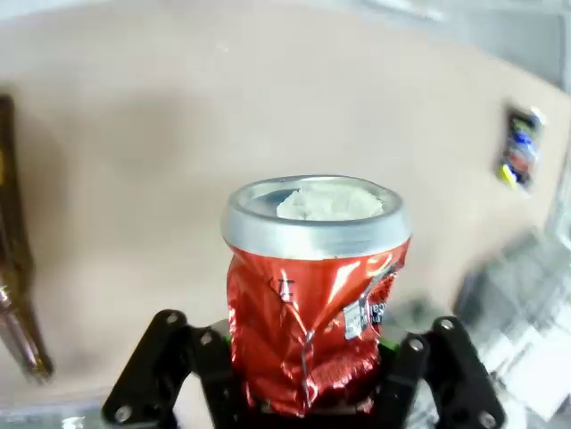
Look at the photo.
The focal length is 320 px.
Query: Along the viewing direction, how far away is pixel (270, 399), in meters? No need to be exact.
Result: About 0.09 m
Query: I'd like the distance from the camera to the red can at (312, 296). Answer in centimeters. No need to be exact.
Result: About 9 cm
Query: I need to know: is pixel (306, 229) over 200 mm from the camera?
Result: No
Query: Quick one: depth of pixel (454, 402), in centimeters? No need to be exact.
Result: About 8 cm
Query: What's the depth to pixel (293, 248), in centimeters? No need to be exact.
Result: About 8 cm
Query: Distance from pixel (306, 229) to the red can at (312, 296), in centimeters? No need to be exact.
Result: About 2 cm
